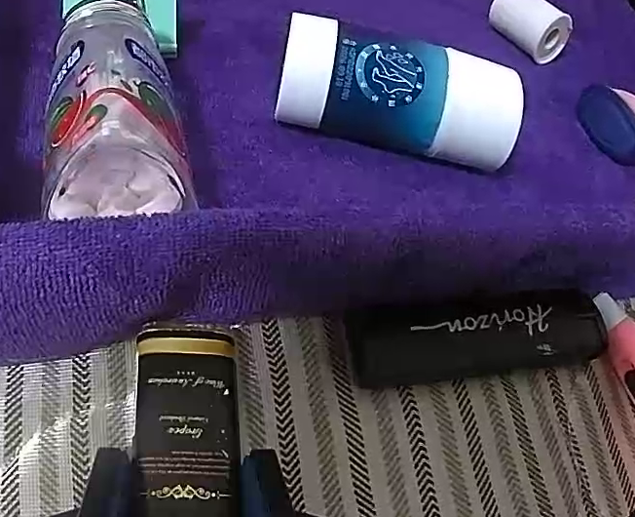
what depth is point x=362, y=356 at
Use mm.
138 mm
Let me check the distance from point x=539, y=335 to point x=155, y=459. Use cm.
10.1 cm
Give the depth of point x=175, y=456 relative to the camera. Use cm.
10.9 cm
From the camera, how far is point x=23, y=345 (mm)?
116 mm
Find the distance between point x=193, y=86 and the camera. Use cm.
19.2 cm
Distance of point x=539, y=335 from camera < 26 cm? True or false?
True
